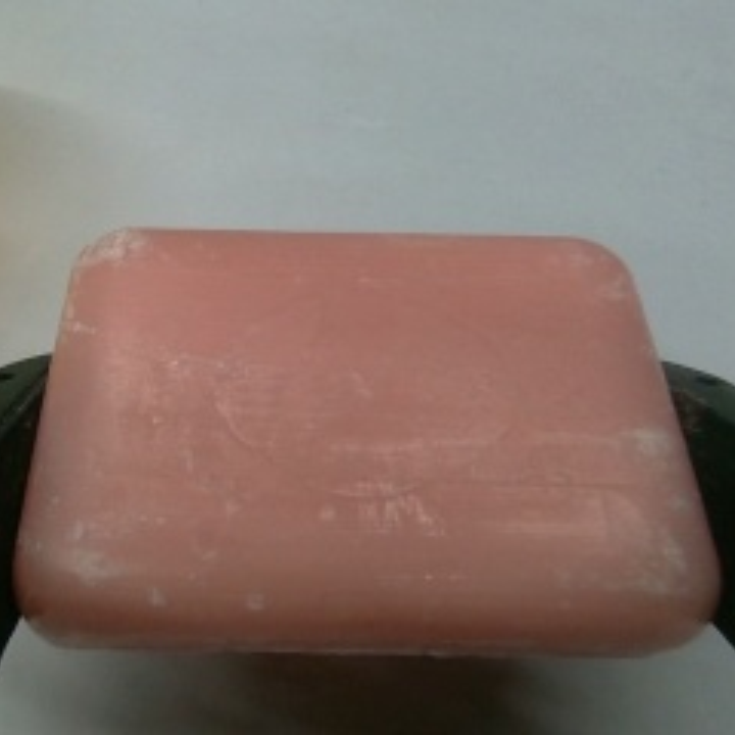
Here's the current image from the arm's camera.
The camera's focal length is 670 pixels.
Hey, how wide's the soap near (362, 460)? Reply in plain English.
A grasp on the soap near (362, 460) requires a jaw opening of about 4.9 cm.

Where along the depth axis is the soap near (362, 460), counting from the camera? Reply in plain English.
The distance from the camera to the soap near (362, 460) is 7.0 cm.

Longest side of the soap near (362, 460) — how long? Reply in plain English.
At its longest, the soap near (362, 460) measures roughly 7.1 cm.

